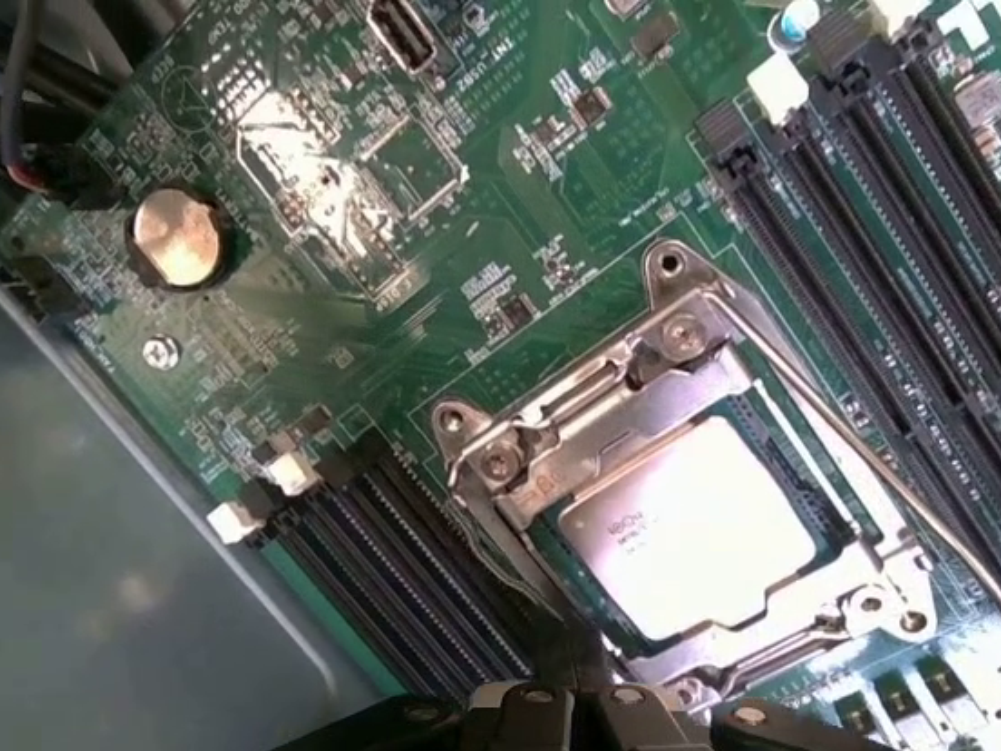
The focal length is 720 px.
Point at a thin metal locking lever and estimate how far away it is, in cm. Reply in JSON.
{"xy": [956, 537], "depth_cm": 14.4}
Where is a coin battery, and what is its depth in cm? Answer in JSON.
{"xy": [176, 240], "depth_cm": 14.9}
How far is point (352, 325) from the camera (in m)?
0.15
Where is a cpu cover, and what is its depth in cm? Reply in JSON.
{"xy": [624, 390], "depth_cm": 14.2}
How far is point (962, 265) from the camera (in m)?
0.13
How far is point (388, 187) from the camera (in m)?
0.14
